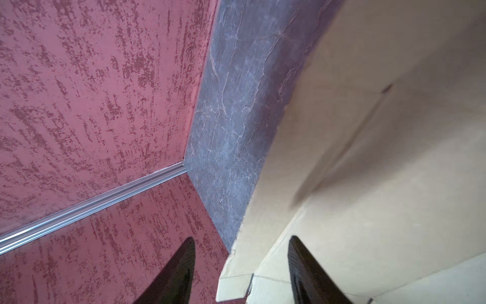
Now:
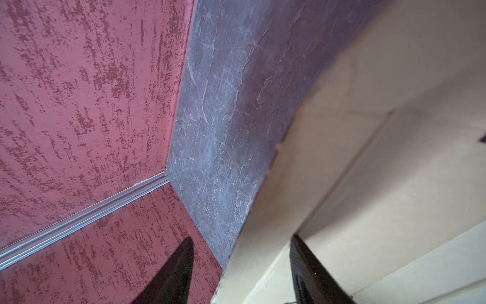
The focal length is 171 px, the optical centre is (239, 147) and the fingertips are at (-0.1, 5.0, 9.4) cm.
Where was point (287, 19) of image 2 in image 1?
[317, 5]
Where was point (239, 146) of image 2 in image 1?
[257, 139]
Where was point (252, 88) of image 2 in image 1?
[274, 79]
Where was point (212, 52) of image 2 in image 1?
[235, 43]
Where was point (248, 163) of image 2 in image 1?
[265, 157]
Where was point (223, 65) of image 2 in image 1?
[246, 56]
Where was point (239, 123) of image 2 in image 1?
[258, 116]
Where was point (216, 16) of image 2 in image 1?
[241, 5]
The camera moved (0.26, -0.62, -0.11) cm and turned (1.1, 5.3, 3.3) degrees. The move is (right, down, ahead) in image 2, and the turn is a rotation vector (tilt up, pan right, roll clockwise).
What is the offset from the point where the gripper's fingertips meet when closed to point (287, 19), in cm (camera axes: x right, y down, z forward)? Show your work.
Same point in image 1: (317, 5)
Lens distortion: small
With the camera's turn undone = (317, 5) rotated by (-1.1, -5.3, -3.3) degrees = (290, 12)
Disparity in y = 12 - 19 = -7 px, too small to triangulate
Depth ≈ 17.7 cm
Right of the camera ≈ 5.0 cm
Down from the camera ≈ -12.4 cm
From the fingertips = (right, down, depth) - fingertips = (5.0, -12.4, 17.7) - (-0.1, 5.0, 9.4) = (5.1, -17.4, 8.3) cm
Between the fingers? no
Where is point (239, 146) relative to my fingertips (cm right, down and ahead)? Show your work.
Same point in image 1: (257, 139)
Lens distortion: small
With the camera's turn undone = (257, 139) rotated by (-1.1, -5.3, -3.3) degrees = (241, 142)
Disparity in y = 142 - 146 = -4 px, too small to triangulate
Depth ≈ 29.5 cm
Right of the camera = (x - centre x) × depth / focal length = (239 - 239) × 29.5 / 171 = 0.0 cm
Down from the camera = (y - centre y) × depth / focal length = (146 - 147) × 29.5 / 171 = -0.2 cm
From the fingertips = (right, down, depth) - fingertips = (0.0, -0.2, 29.5) - (-0.1, 5.0, 9.4) = (0.1, -5.2, 20.1) cm
Between the fingers? no
